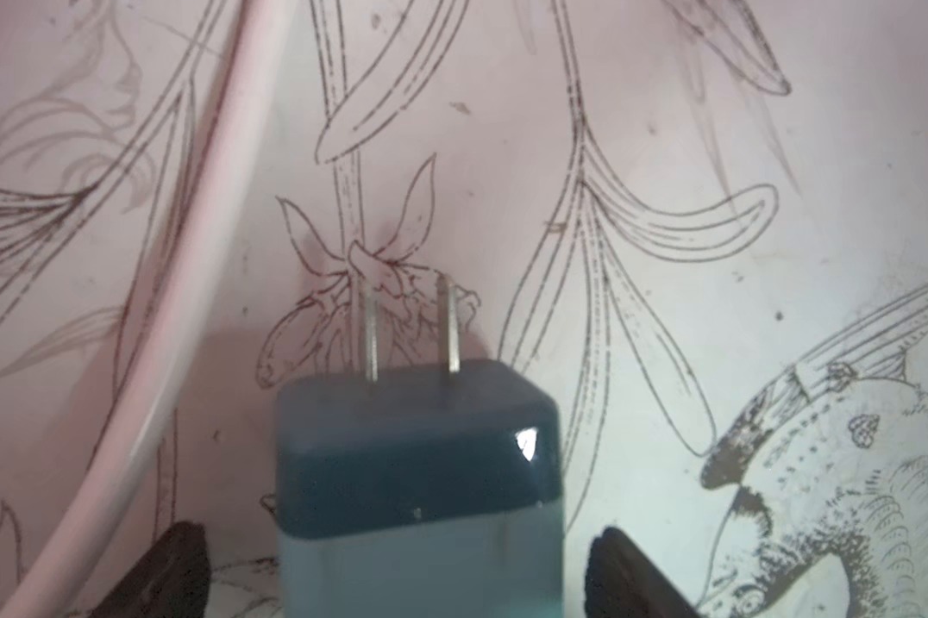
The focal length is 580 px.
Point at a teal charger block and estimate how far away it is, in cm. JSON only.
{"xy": [419, 458], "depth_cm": 7.8}
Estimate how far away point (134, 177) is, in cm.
9.4
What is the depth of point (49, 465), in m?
0.093
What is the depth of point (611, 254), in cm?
11.2
